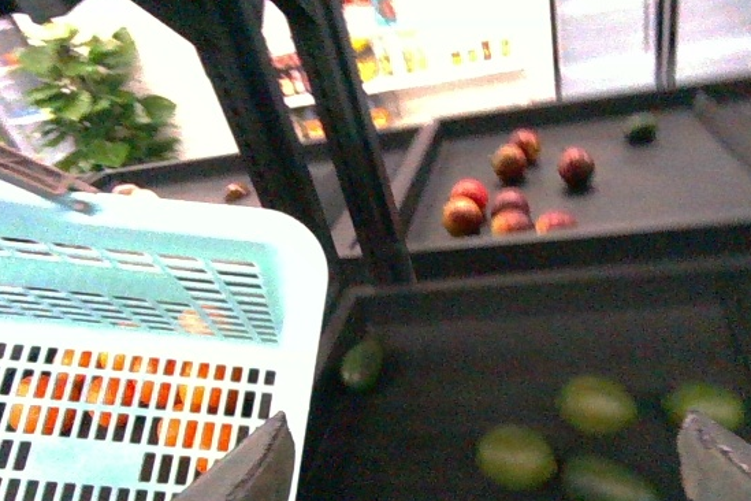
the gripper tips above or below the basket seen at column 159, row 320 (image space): Below.
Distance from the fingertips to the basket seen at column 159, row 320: 16 inches.
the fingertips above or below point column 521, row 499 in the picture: Above.
